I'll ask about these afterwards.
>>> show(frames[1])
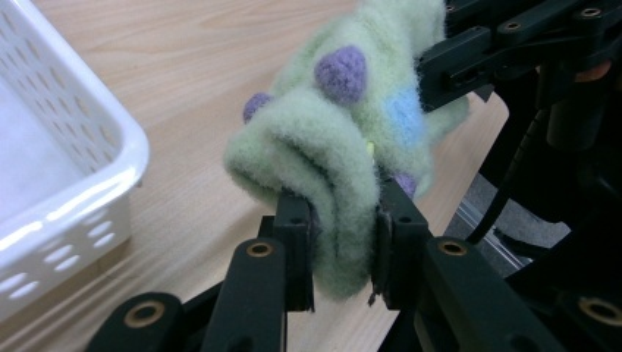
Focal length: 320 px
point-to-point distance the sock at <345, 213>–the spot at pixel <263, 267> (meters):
0.03
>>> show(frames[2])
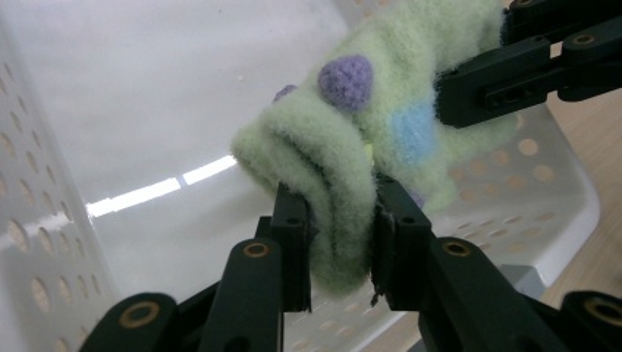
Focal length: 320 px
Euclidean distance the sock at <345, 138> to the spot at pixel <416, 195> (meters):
0.03
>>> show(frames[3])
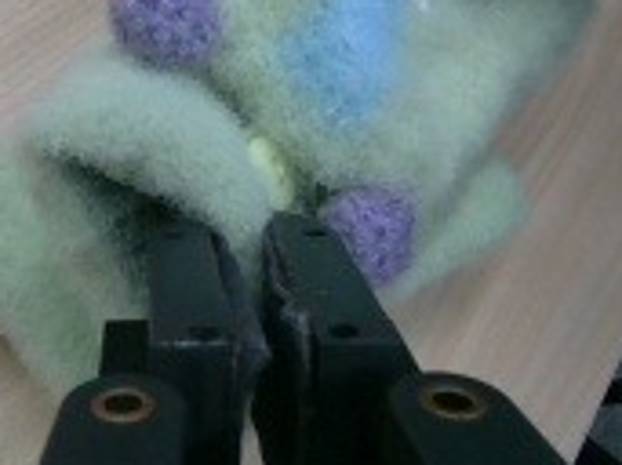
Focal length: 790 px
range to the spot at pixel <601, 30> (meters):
0.26
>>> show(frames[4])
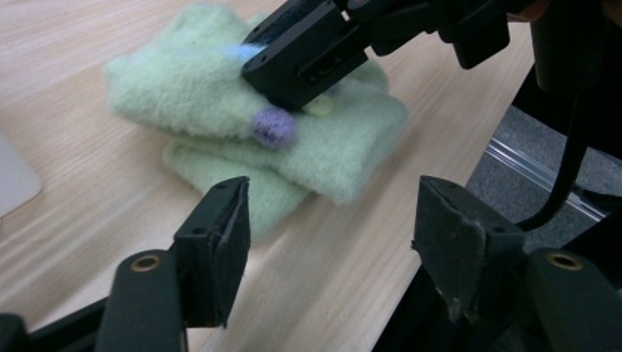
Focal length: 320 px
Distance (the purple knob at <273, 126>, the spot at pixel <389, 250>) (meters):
0.08
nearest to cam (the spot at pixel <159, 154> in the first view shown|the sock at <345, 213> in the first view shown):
sock at <345, 213> in the first view shown
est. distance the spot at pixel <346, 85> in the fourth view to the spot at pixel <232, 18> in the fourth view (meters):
0.06
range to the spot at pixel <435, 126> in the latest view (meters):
0.19
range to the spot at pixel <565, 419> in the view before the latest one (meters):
0.18
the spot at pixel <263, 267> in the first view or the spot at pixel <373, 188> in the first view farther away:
spot at pixel <373, 188> in the first view
